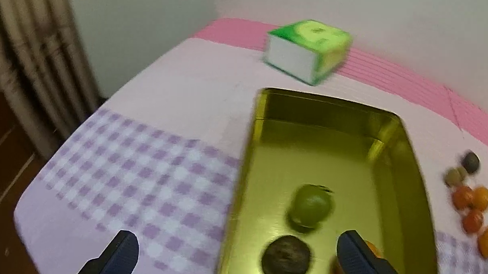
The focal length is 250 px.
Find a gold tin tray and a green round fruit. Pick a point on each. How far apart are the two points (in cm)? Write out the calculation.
Gold tin tray: pixel (354, 149), depth ≈ 27.4 cm
Green round fruit: pixel (311, 205), depth ≈ 19.8 cm
Offset across the image ≈ 9.3 cm
Depth offset = 27.4 − 19.8 = 7.6 cm
Straight-line distance = √(offset across the image² + depth offset²) = √(9.3² + 7.6²) = 12.0 cm
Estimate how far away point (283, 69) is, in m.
0.373
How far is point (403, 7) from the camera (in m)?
0.341
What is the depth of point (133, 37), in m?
0.700
